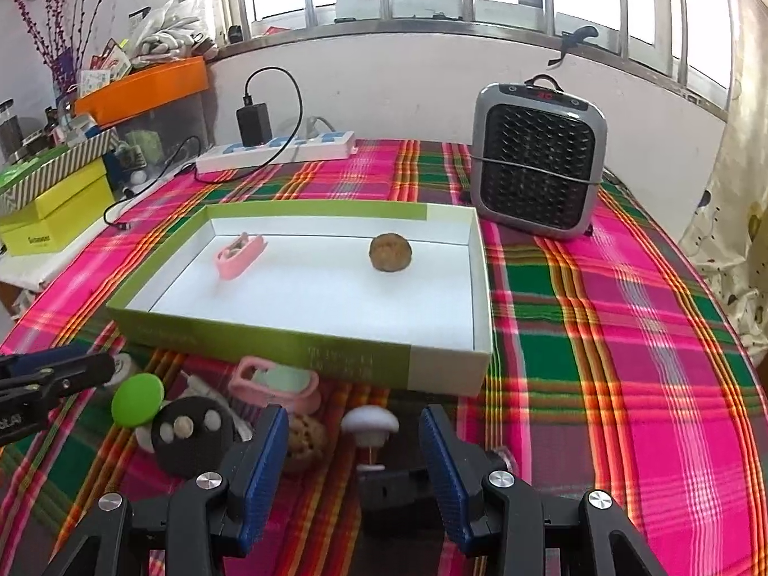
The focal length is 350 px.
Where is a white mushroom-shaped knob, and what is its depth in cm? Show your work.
Location: (369, 427)
Edges: (355, 441), (399, 423)
Apparent size = √((399 − 355)² + (441 − 423)²) = 48 px
Actual size ≈ 2.0 cm
Depth = focal length × actual size / apparent size = 350 × 2.0 / 48 = 14.6 cm
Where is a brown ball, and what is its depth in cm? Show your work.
Location: (391, 251)
Edges: (368, 252), (412, 252)
Apparent size = 412 − 368 = 44 px
Actual size ≈ 3.0 cm
Depth = focal length × actual size / apparent size = 350 × 3.0 / 44 = 23.9 cm
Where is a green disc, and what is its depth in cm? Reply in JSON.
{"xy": [137, 399], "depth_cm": 14.8}
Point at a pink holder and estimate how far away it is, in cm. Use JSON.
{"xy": [277, 385], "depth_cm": 16.0}
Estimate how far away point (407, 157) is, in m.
0.441
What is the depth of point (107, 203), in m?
0.448
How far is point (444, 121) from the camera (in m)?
0.502
